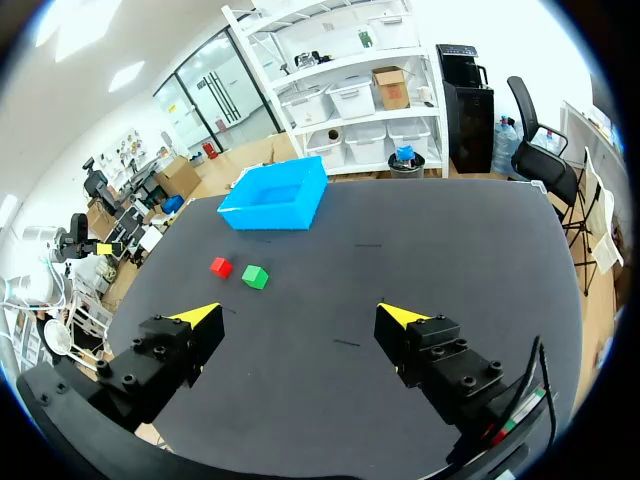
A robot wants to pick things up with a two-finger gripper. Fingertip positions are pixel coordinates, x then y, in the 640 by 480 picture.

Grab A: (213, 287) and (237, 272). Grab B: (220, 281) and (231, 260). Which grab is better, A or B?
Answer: B

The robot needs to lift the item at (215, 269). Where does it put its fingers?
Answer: [[212, 276], [236, 262]]

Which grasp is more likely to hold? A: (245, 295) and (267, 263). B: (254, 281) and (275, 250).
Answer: A

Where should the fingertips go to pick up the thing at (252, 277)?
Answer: [[248, 295], [267, 264]]

